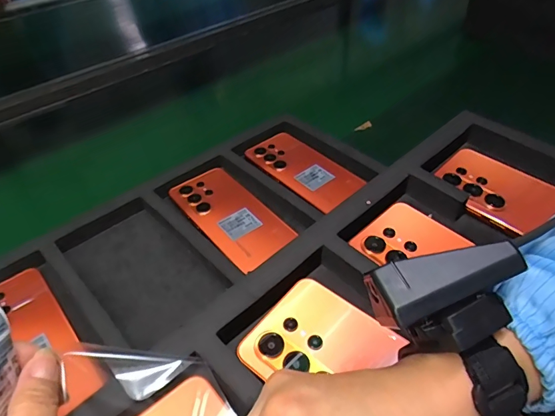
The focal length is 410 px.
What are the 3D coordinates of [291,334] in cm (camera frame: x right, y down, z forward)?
(0.9, 8.2, 26.7)

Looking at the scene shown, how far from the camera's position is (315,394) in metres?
0.179

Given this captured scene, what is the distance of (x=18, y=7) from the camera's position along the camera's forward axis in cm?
111.5

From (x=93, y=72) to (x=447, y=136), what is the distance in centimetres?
67.1

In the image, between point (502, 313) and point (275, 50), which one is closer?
point (502, 313)

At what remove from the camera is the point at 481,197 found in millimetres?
355

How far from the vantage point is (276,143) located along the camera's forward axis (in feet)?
1.870

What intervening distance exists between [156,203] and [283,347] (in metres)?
0.275

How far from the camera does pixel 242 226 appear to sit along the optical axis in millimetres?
459

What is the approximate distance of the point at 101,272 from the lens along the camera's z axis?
0.427 meters

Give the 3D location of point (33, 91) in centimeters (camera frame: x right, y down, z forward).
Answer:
(-42.2, -20.2, 72.2)

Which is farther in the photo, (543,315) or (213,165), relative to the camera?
(213,165)

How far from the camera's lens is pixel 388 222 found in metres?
0.336

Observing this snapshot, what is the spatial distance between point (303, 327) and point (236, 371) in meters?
0.053

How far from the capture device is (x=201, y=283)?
41.5 cm

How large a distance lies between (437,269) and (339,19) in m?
1.866

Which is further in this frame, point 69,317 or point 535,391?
point 69,317

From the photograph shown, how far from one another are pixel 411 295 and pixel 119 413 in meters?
0.168

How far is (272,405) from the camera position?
173mm

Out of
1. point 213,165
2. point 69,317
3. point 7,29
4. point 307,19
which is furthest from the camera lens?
point 307,19

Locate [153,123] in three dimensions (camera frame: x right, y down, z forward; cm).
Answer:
(-60.7, -41.2, 202.7)

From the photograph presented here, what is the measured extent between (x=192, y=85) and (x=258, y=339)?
1.851 metres

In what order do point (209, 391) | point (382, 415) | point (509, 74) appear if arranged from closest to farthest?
point (382, 415) → point (209, 391) → point (509, 74)
